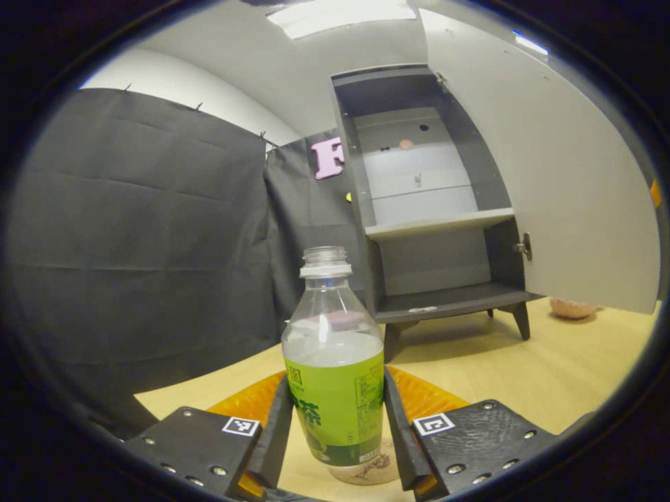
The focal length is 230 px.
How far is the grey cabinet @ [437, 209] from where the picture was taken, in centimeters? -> Approximately 72.2cm.
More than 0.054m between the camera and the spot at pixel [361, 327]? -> Yes.
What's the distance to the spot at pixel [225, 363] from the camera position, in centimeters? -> Approximately 83.6cm.
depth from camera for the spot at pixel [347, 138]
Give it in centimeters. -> Approximately 53.8cm.
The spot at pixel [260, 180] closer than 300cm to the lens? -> Yes.
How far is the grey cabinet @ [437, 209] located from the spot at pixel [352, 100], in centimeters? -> Approximately 57.9cm.
